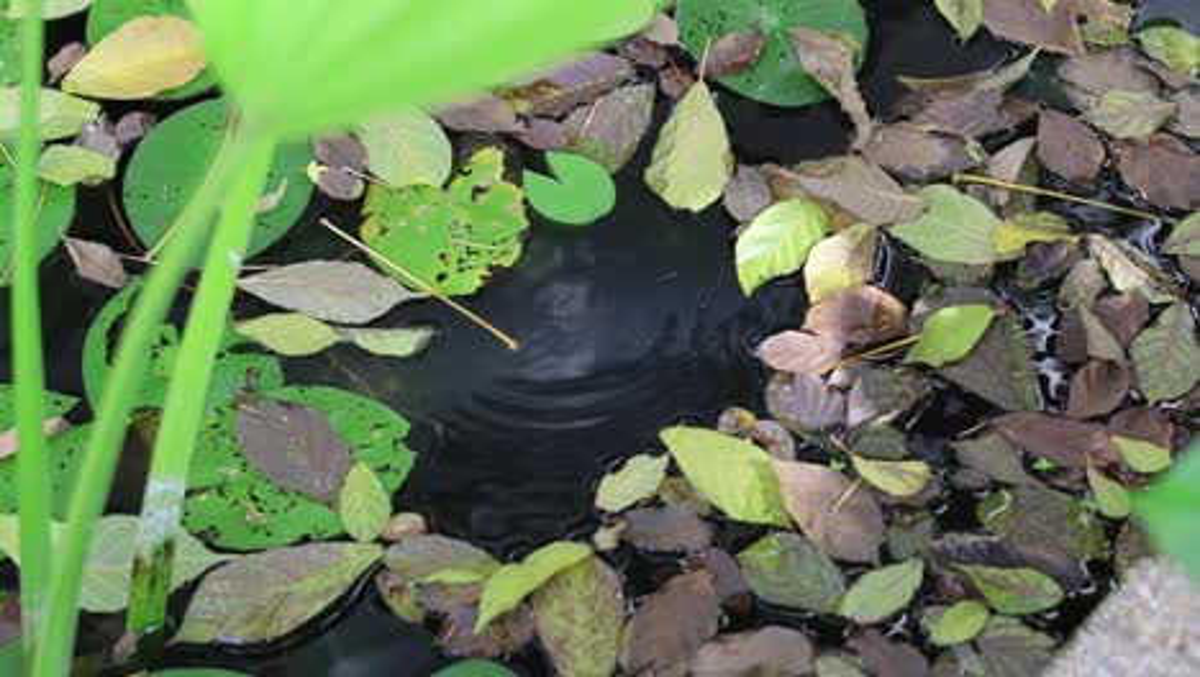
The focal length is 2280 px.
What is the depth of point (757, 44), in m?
1.192
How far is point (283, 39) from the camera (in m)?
0.658
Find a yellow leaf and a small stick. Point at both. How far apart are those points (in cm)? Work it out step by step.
Yellow leaf: pixel (139, 60), depth ≈ 116.5 cm
Small stick: pixel (1052, 196), depth ≈ 115.4 cm
Offset in the image plane ≈ 47.0 cm
Depth offset = 116.5 − 115.4 = 1.1 cm
Distance = √(offset in the image plane² + depth offset²) = √(47.0² + 1.1²) = 47.0 cm
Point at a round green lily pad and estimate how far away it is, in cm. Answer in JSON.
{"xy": [275, 506], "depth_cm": 102.3}
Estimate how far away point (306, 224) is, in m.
1.121
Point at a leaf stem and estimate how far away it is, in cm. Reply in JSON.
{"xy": [424, 285], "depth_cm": 110.0}
